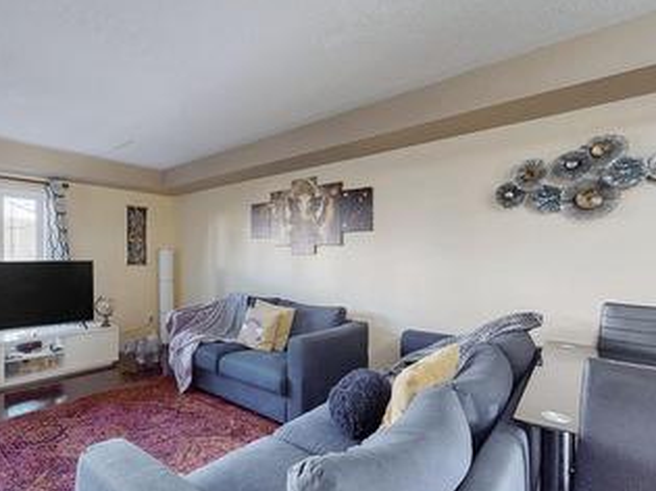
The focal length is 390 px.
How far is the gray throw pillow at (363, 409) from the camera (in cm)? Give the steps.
Endpoints: (359, 368), (359, 441)
True size: about 31.7 cm
Size in pixels = 441 - 368 = 73 px
Distance from the camera = focal length * true size / size in pixels = 390 * 31.7 / 73 = 169.4 cm
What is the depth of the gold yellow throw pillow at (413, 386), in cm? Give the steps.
Endpoints: (457, 343), (380, 427)
True size: about 43.1 cm
Size in pixels = sqrt((457 - 380)^2 + (427 - 343)^2) = 114 px
Distance from the camera = focal length * true size / size in pixels = 390 * 43.1 / 114 = 147.4 cm
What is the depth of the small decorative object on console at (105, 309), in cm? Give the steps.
Endpoints: (104, 296), (104, 327)
True size: about 35.9 cm
Size in pixels = 327 - 296 = 31 px
Distance from the camera = focal length * true size / size in pixels = 390 * 35.9 / 31 = 451.6 cm
